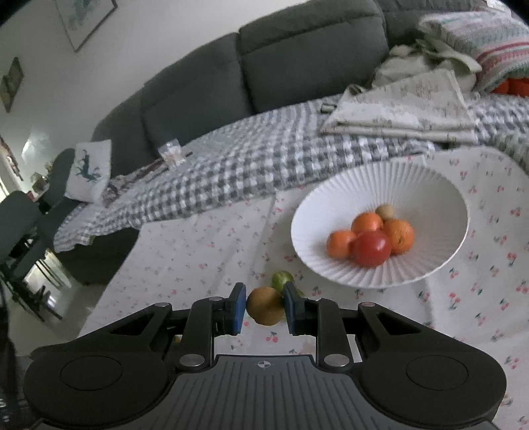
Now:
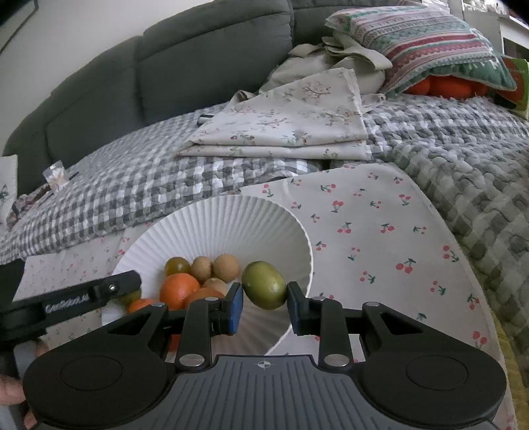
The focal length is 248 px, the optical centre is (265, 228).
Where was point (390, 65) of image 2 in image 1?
[480, 68]
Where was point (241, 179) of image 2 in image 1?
[386, 153]
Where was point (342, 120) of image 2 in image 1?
[454, 113]
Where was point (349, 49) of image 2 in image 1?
[445, 52]
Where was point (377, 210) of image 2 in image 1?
[491, 177]
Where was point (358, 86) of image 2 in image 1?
[458, 85]
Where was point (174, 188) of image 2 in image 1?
[326, 158]
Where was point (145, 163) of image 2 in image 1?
[286, 139]
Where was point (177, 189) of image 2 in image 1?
[330, 158]
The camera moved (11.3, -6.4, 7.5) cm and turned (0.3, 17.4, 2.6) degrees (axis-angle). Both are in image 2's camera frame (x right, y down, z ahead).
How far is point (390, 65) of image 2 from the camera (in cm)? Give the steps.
Same point in image 1: (480, 68)
Lens distortion: too large to triangulate
Estimated depth ≈ 32.9 cm
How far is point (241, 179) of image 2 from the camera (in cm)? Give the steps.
Same point in image 1: (386, 153)
Lens distortion: too large to triangulate
Estimated depth ≈ 33.9 cm
